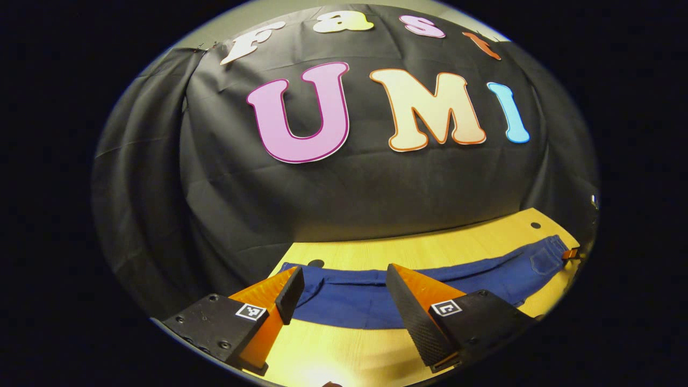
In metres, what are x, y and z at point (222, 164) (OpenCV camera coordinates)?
(-0.433, -0.129, 0.499)

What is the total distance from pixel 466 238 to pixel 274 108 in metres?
0.77

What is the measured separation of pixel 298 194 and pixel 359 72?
46.0cm

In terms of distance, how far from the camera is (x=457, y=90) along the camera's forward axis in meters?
0.34

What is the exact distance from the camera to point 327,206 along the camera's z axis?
53.2 centimetres

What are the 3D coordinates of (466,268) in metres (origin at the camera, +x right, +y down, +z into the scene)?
(0.329, 0.219, 0.331)

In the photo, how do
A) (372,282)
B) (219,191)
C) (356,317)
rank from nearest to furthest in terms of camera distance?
(356,317) → (372,282) → (219,191)

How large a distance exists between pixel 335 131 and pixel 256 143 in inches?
9.92

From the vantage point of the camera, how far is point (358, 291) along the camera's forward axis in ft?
1.20

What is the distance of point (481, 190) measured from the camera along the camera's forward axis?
44.2 cm

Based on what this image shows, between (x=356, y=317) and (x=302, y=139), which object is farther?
(x=302, y=139)

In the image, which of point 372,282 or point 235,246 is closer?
point 372,282

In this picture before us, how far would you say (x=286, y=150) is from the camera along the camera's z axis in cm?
46.2

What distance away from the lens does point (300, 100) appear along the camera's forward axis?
1.310 feet

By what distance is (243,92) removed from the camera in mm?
398

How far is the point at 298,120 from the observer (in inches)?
16.67

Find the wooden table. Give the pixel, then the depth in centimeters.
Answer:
[462, 242], 45.2 centimeters

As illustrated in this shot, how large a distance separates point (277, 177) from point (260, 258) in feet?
1.47
